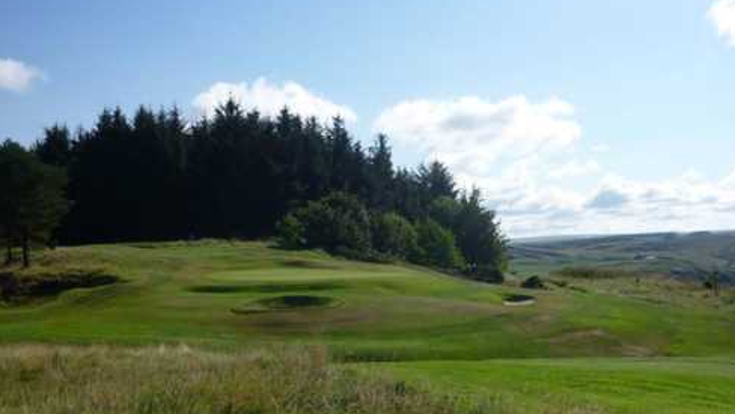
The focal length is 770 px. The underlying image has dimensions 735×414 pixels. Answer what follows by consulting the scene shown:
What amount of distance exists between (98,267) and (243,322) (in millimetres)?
23977

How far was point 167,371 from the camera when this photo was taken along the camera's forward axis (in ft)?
46.6

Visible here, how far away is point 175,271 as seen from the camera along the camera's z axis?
187 feet

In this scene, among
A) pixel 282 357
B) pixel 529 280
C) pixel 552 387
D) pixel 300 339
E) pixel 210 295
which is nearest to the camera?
pixel 282 357

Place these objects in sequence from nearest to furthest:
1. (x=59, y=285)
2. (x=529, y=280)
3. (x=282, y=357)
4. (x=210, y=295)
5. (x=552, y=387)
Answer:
(x=282, y=357), (x=552, y=387), (x=210, y=295), (x=59, y=285), (x=529, y=280)

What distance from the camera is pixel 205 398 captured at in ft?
36.0

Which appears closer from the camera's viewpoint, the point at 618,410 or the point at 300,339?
the point at 618,410

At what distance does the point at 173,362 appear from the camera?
1583 centimetres

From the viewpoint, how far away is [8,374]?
15992mm

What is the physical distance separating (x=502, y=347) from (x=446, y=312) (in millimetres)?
6823

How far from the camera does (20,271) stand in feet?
181

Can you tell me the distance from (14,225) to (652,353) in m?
47.3

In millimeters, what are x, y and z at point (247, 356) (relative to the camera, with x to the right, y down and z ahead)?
(-2449, 3062, 15885)

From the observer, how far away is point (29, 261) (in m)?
59.8

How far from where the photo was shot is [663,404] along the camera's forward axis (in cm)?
1635

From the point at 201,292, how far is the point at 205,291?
2.47 feet

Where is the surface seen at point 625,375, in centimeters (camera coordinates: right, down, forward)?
(722, 472, 2113)

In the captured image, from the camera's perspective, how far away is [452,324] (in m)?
36.0

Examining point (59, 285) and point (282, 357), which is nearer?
point (282, 357)

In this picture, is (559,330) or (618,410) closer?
(618,410)

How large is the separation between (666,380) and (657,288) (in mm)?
62168

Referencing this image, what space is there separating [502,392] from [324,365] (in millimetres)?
4095

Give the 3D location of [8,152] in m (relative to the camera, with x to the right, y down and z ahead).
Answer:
(-27.23, -4.11, 59.66)
